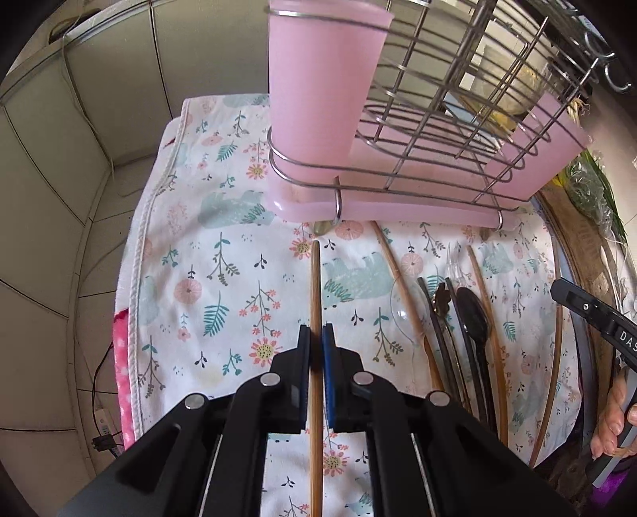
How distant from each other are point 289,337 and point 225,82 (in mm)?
947

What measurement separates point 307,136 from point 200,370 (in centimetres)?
16.9

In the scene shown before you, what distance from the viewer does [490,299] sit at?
198mm

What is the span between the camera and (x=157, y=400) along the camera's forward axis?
0.131m

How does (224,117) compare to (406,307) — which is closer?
(406,307)

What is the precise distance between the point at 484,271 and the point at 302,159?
204 millimetres

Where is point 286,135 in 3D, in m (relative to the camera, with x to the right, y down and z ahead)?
(-0.019, -0.084, 0.135)

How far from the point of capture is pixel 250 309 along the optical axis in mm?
169

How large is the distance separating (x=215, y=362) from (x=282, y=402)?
0.103 metres

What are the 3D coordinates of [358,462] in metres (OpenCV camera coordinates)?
(0.030, 0.136, 0.132)

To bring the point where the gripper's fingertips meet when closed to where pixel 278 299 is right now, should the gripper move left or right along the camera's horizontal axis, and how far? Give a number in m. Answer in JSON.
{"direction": "left", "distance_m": 0.028}

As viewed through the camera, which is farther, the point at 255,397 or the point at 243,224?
the point at 243,224

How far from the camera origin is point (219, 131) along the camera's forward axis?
234mm

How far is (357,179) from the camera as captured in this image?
181mm

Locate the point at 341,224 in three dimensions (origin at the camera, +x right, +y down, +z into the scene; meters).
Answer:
(0.021, -0.040, 0.211)

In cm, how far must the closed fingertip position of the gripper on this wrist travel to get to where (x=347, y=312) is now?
5.4

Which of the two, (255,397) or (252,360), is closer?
(255,397)

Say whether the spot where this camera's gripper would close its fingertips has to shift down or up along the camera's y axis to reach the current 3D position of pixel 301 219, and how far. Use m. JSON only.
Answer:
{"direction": "up", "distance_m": 0.072}

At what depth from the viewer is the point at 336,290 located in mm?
184

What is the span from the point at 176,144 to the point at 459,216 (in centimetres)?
30.6

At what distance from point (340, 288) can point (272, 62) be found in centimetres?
15.9

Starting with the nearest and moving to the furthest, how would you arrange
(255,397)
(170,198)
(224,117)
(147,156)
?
(255,397), (170,198), (224,117), (147,156)

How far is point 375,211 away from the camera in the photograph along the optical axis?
18.2 centimetres

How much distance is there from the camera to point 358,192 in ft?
0.588

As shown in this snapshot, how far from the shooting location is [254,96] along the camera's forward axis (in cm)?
23.8

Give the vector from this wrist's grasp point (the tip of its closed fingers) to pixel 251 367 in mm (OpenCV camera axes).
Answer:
(-45, 32, 24)

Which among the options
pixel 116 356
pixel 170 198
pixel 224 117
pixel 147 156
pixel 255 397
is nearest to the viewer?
pixel 255 397
